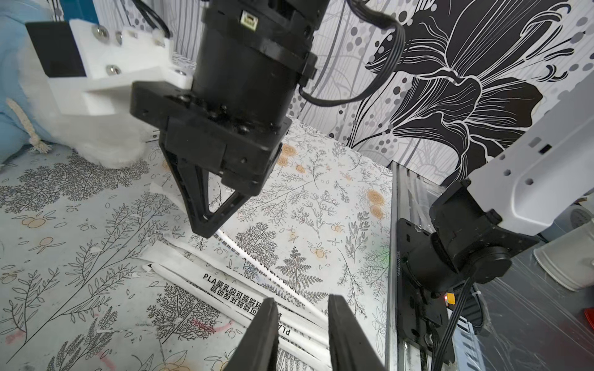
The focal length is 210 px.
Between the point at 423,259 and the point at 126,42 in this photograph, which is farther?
the point at 423,259

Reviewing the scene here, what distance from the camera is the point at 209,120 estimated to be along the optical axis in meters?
0.100

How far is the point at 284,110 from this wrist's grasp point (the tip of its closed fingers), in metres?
0.099

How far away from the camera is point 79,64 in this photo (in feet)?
0.371

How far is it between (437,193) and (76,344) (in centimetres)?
64.1

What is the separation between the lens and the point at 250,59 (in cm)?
10.3

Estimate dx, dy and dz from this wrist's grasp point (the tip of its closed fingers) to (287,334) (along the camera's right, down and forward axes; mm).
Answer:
(-13, 90, 117)

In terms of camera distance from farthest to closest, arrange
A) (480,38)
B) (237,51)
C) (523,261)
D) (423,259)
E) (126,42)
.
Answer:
(523,261) > (480,38) > (423,259) > (126,42) > (237,51)

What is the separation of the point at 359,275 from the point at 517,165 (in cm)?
20.5

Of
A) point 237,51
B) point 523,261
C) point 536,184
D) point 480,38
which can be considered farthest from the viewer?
point 523,261

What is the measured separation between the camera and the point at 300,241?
0.295 metres

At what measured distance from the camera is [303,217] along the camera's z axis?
1.076 feet

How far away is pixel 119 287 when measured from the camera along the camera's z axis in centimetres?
19.3

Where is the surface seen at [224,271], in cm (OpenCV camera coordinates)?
(-8.5, 8.8, 23.1)

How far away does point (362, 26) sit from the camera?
1.481 feet

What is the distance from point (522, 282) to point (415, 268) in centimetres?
28.9

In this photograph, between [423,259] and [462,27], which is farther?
[462,27]

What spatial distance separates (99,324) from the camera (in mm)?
173

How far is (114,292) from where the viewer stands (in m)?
0.190

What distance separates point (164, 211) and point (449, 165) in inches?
24.13

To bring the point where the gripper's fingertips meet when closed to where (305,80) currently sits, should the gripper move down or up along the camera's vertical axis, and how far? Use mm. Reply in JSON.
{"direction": "up", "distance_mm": 109}

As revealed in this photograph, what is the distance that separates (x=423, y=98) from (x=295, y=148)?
1.017 ft

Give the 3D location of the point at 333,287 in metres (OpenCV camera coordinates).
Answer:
(0.041, 0.120, 0.266)

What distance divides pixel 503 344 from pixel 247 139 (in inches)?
17.09

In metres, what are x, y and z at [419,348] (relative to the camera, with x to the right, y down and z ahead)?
(0.143, 0.182, 0.251)

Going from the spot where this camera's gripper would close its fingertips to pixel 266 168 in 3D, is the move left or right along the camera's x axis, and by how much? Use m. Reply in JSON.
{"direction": "left", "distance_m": 0.018}

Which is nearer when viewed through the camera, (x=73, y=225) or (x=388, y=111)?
(x=73, y=225)
